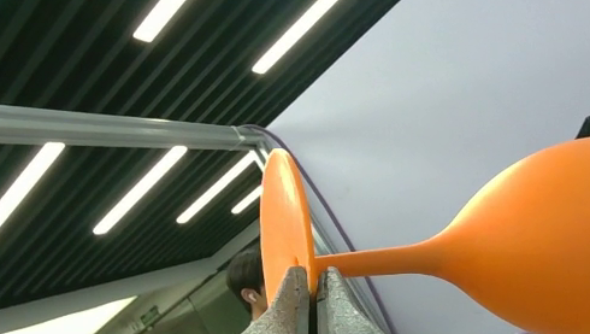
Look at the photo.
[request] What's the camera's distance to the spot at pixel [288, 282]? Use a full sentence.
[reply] The spot at pixel [288, 282] sits 12.4 centimeters from the camera.
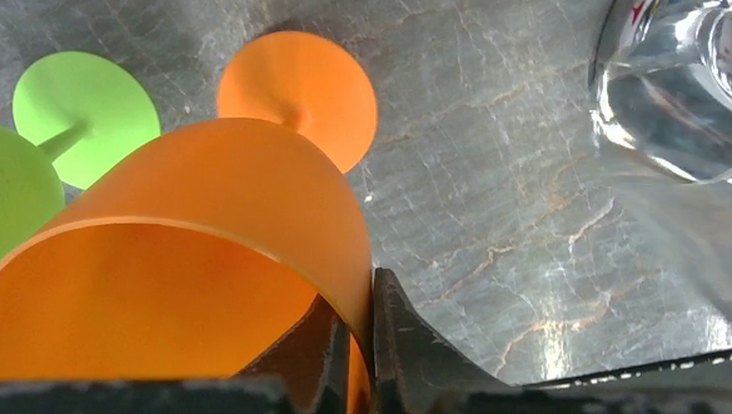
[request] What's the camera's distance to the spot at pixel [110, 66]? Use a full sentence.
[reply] The spot at pixel [110, 66] sits 26.9 centimeters from the camera.
